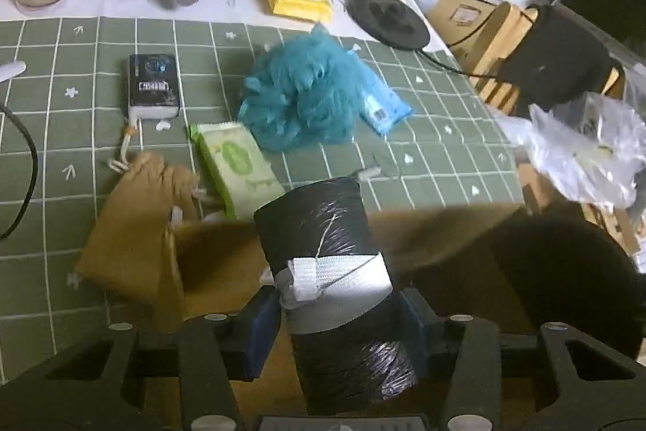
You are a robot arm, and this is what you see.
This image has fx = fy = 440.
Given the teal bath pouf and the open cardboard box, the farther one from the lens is the teal bath pouf.
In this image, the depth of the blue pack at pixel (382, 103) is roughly 22.0 inches.
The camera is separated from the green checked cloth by 12.2 inches.
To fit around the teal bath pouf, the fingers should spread 4.5 inches.
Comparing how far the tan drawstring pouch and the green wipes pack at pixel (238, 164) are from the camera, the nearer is the tan drawstring pouch.
